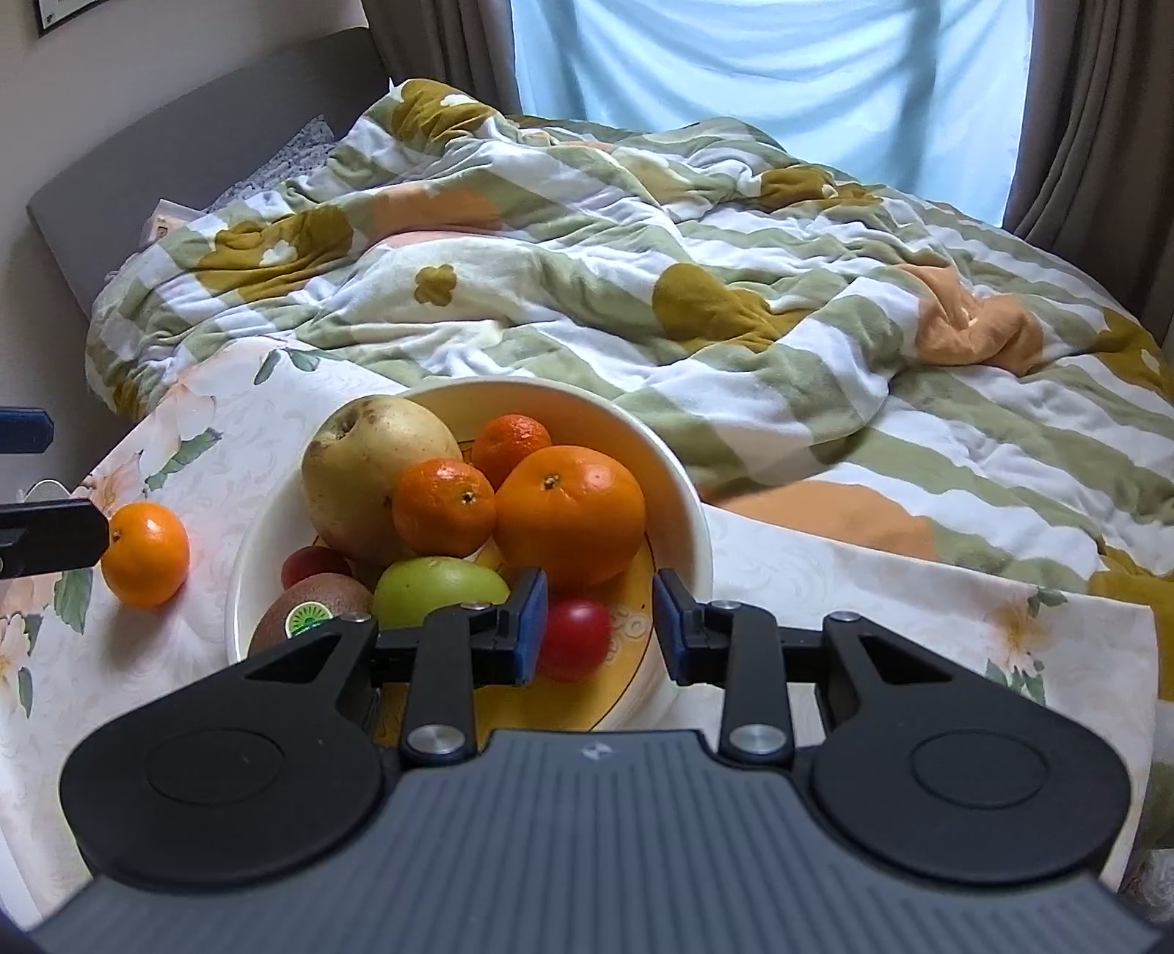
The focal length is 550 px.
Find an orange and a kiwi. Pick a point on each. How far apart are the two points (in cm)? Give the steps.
Orange: at (569, 505), depth: about 18.8 cm
Kiwi: at (315, 597), depth: about 16.9 cm
Gap in the image plane: about 9.4 cm
Depth gap = 18.8 - 16.9 = 1.9 cm
Total distance = sqrt(gap in the image plane^2 + depth gap^2) = sqrt(9.4^2 + 1.9^2) = 9.6 cm
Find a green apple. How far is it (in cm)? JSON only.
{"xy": [413, 588], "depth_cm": 16.4}
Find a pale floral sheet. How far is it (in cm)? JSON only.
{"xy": [230, 428], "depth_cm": 30.9}
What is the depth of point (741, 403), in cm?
44.4
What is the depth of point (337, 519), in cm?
19.7
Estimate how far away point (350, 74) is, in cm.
117.5
